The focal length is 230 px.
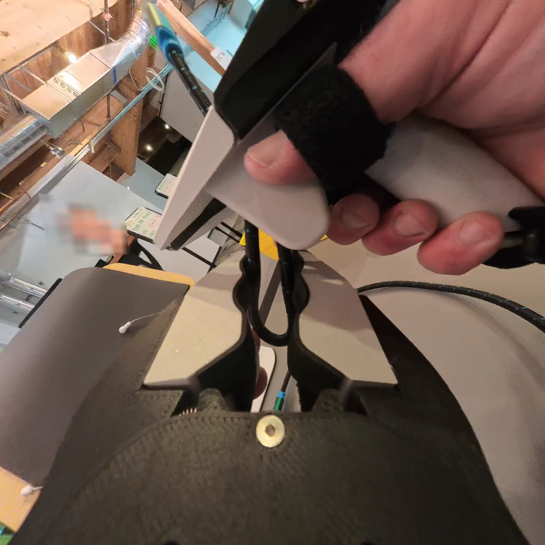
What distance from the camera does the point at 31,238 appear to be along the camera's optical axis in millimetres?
3458

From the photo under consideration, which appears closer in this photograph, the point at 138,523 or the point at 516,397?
the point at 138,523

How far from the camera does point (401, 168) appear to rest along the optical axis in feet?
0.29

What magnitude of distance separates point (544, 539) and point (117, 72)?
15.374 feet

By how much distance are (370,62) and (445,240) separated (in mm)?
68

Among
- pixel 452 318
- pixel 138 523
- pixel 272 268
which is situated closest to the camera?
pixel 138 523

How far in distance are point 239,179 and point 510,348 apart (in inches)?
8.78

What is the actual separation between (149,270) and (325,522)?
45.7cm

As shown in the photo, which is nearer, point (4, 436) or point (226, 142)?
point (226, 142)

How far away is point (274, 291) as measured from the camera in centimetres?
50.7

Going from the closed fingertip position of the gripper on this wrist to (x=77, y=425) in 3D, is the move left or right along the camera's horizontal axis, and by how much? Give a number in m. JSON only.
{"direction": "left", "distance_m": 0.046}

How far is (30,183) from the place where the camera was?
3.20 meters

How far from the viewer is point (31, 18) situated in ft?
7.81

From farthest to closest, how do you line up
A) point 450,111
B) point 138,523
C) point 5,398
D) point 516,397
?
point 5,398 → point 516,397 → point 450,111 → point 138,523

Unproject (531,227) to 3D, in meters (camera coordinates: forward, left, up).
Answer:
(0.081, -0.092, 0.016)

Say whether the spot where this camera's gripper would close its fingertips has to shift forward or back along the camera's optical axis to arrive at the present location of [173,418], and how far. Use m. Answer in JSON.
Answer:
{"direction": "back", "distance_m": 0.092}

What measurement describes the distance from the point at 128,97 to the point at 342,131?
6509mm

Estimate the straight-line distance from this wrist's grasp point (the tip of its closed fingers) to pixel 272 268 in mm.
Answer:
436

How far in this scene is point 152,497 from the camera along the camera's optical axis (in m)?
0.04

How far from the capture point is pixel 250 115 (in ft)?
0.24

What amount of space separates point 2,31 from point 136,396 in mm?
4152

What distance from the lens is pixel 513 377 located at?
6.27 inches

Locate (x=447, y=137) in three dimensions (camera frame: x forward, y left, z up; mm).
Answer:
(82, -62, 48)

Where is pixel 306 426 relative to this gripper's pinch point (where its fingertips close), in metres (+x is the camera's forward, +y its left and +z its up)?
(-0.093, -0.007, -0.044)

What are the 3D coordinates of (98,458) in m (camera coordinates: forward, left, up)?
(0.048, 0.037, -0.039)

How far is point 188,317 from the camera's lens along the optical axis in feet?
0.27
